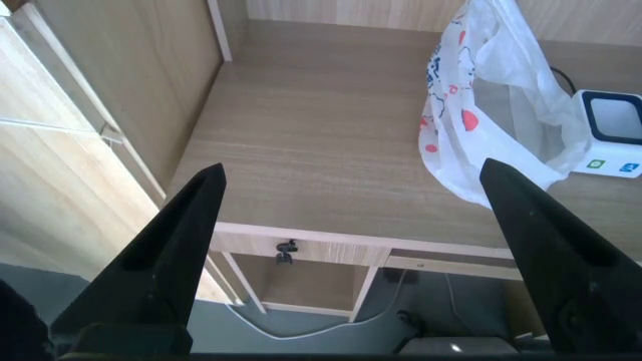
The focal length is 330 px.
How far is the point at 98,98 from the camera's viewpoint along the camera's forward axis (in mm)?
331

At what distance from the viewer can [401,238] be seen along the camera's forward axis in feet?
1.376

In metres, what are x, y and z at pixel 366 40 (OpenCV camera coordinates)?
(0.094, -0.288, 0.633)

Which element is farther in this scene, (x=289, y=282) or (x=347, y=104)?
(x=289, y=282)

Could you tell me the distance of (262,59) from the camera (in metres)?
0.592

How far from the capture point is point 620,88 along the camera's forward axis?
23.32 inches

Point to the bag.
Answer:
(482, 101)

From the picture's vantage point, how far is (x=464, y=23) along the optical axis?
17.21 inches

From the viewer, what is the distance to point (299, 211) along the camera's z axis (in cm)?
43.4

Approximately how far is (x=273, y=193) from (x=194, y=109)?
209mm

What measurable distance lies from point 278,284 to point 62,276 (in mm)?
819

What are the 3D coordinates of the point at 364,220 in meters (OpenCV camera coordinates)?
(0.061, 0.044, 0.430)

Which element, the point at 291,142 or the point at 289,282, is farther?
the point at 289,282

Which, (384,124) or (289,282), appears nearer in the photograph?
(384,124)

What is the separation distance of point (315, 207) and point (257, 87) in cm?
25.0

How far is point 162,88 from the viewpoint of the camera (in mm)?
435

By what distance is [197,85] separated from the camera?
52.1cm

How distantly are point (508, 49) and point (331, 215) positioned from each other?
1.291 ft
